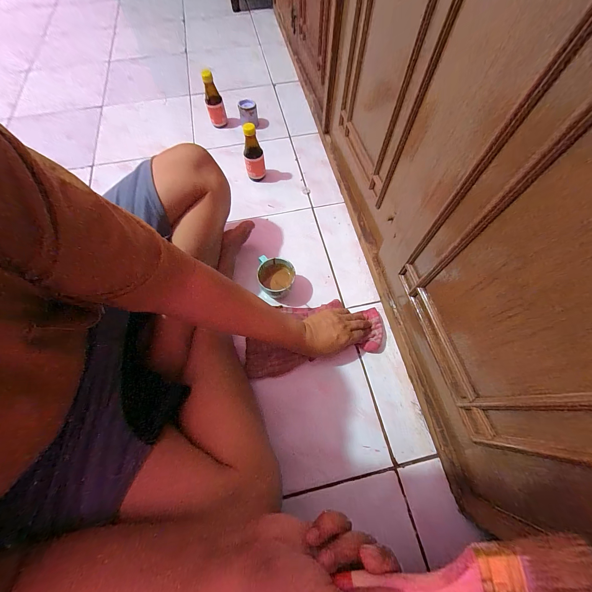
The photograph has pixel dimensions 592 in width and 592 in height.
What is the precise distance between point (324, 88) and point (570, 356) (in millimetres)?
833

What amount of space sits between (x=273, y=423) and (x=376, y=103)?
110.9cm

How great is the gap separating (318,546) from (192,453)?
0.589 ft

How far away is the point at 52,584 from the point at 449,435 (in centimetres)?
51.8

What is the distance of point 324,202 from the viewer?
700 mm

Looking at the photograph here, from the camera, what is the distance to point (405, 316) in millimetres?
510

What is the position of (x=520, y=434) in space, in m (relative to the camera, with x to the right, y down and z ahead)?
(0.254, 0.156, 0.283)

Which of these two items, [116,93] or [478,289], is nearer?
[478,289]

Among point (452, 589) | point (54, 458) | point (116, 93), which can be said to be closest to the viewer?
point (452, 589)

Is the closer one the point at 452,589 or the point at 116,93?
the point at 452,589

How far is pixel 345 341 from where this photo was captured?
465 mm

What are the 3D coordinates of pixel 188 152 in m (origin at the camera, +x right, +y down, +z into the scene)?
(-0.193, -0.257, 0.448)

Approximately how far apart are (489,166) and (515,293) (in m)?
0.132

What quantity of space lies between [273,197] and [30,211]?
56.6cm

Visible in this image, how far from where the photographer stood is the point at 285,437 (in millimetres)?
451

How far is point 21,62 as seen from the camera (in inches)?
49.60

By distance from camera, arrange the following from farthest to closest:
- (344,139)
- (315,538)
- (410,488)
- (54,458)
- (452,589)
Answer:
(344,139) > (410,488) > (54,458) > (315,538) > (452,589)

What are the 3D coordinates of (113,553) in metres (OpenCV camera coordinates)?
(-0.171, 0.240, 0.234)

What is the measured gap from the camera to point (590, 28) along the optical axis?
16.6cm

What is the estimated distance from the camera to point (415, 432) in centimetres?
46.1

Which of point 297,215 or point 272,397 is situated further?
point 297,215

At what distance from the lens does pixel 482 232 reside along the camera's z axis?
0.278 meters

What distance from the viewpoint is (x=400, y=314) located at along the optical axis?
0.516 m
